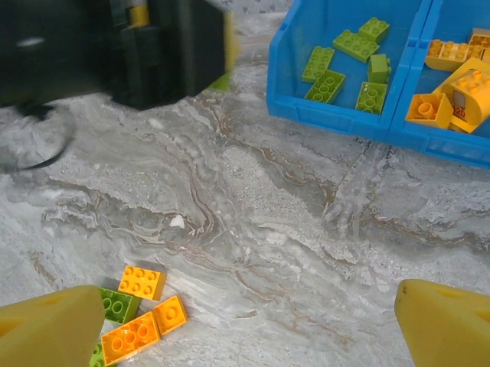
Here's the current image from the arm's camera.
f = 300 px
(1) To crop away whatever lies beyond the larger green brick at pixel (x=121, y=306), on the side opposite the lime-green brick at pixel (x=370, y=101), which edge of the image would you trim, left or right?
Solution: left
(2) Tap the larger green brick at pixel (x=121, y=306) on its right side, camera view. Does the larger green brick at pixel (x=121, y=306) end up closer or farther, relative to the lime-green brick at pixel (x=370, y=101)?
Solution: farther
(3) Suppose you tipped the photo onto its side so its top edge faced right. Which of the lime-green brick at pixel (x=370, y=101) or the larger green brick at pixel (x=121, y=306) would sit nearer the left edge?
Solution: the larger green brick
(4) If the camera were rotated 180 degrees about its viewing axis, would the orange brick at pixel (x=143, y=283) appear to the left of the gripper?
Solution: no
